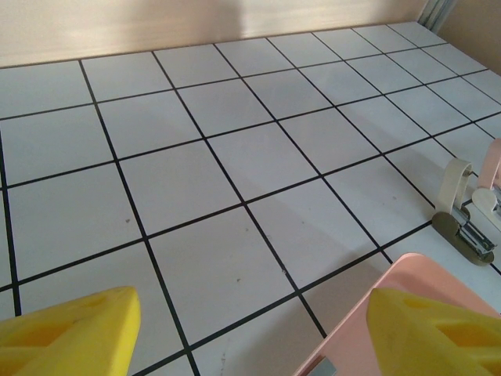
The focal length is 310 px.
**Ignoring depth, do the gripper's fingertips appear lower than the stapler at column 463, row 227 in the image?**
Yes.

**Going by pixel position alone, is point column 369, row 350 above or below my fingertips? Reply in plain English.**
In the picture, point column 369, row 350 is below the fingertips.

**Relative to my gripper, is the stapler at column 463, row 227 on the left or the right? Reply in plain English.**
right

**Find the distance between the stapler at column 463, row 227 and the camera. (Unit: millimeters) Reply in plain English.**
About 309 mm.

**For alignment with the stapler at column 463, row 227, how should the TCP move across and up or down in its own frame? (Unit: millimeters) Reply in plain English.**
You'd move 214 mm right and 99 mm down.

